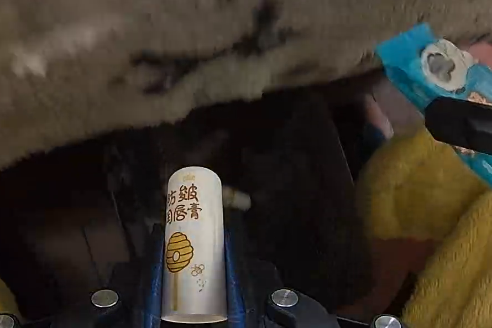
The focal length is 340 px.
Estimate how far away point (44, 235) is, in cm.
43.8
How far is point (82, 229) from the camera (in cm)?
45.3
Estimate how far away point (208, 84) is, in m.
0.188
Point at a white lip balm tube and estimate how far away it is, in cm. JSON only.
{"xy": [193, 285], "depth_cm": 9.4}
